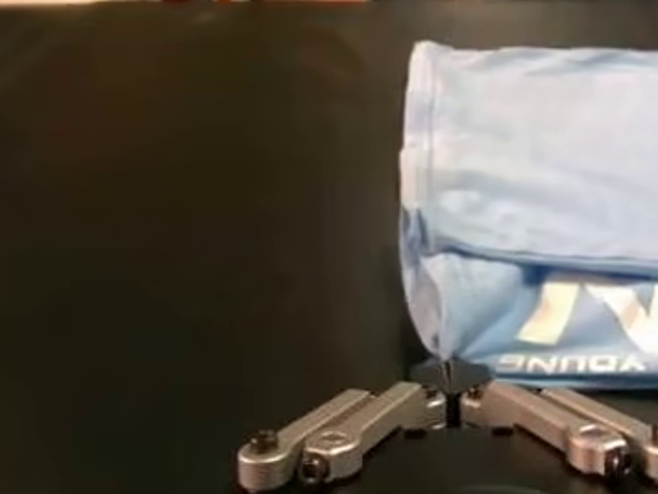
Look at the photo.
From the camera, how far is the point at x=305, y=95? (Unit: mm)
Around 426 millimetres
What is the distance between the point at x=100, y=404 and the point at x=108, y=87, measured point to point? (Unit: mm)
Around 277 millimetres
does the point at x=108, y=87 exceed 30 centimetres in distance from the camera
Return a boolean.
True
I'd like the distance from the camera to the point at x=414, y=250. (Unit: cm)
Around 26.6 centimetres
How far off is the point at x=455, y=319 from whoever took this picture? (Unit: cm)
Around 23.7 centimetres
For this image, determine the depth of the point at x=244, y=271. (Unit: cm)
Around 29.2 centimetres
